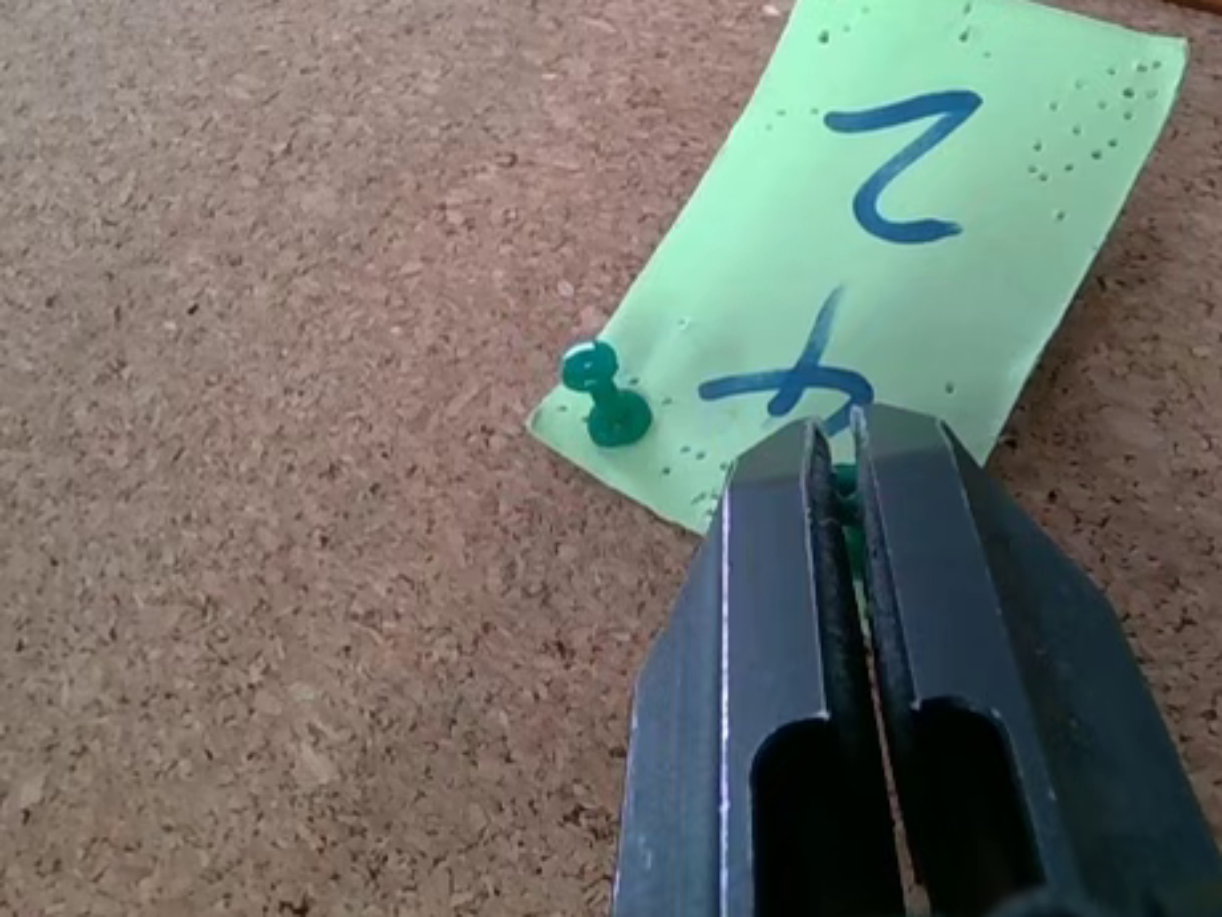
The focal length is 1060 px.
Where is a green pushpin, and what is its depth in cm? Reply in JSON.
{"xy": [622, 415], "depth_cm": 13.0}
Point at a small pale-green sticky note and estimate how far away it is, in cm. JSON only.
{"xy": [899, 216], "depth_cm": 12.9}
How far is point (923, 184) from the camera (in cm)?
13.0
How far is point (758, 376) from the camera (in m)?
0.123
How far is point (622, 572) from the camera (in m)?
0.123
